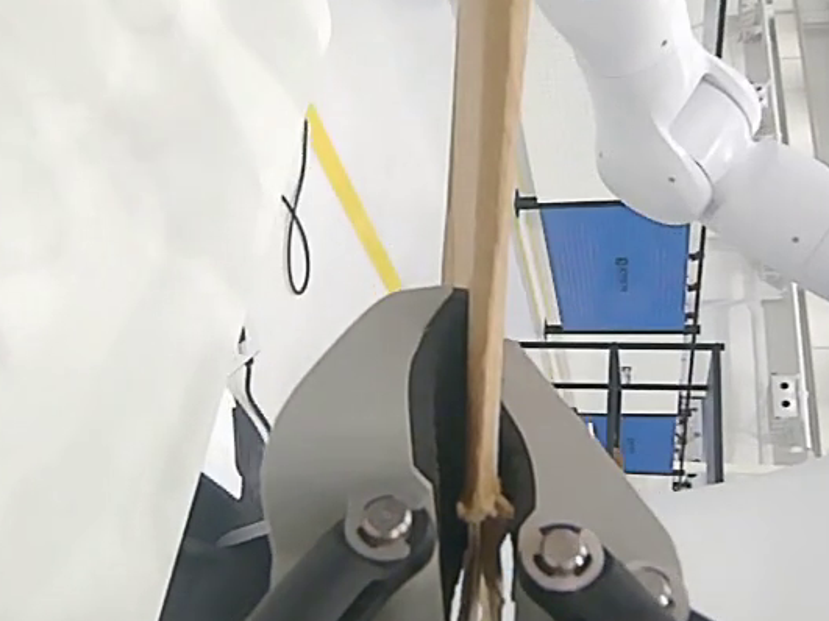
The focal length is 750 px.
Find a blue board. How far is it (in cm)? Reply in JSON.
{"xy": [620, 264], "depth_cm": 431.9}
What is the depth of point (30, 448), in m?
0.338
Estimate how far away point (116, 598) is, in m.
0.396
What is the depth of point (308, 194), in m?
1.920
